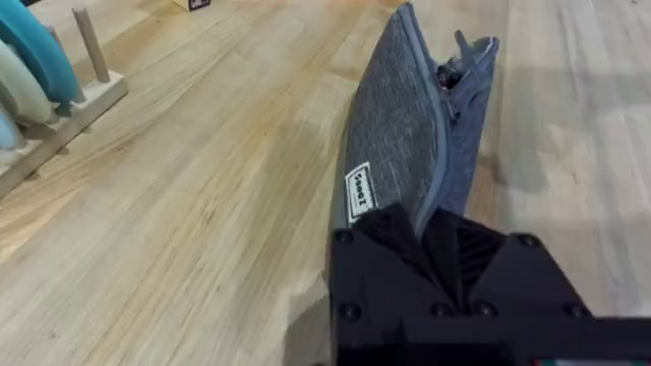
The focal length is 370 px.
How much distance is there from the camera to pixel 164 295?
0.692 feet

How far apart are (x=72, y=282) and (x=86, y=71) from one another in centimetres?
18.6

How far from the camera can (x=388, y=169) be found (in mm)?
227

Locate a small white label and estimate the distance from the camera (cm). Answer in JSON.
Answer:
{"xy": [358, 193], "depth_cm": 23.3}

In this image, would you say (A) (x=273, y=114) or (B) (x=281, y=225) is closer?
(B) (x=281, y=225)

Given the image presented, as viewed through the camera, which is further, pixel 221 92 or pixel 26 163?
pixel 221 92

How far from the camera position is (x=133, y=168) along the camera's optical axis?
25.8 centimetres

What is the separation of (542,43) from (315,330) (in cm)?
50.0

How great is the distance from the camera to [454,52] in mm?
438

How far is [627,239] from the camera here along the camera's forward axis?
0.31 meters

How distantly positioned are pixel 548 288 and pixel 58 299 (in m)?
0.23

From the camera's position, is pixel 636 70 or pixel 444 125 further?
pixel 636 70

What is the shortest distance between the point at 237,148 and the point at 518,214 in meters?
0.23

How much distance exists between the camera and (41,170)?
24.3 centimetres

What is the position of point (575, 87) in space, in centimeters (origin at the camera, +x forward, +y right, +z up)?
(44.5, 30.4, 11.9)

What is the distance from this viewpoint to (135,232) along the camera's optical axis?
0.23m

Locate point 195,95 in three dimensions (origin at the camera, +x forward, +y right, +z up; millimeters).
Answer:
(313, -107, 77)

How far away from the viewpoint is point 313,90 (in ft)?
1.14
